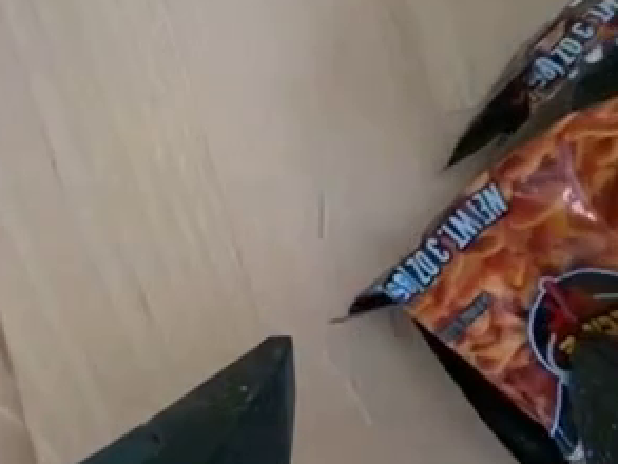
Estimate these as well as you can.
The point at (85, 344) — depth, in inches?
5.3

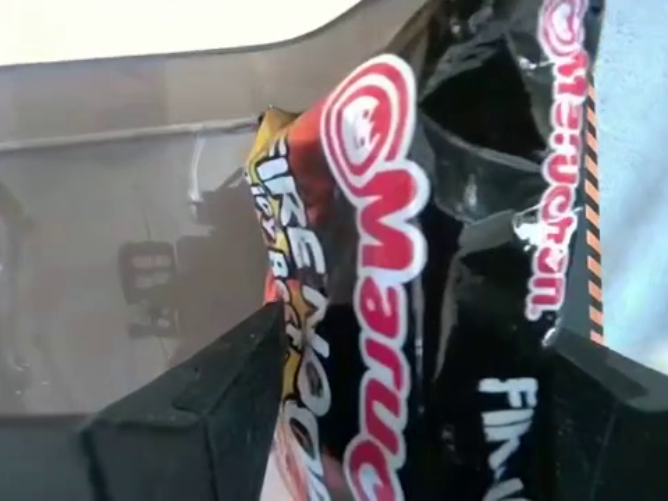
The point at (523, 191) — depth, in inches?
2.7

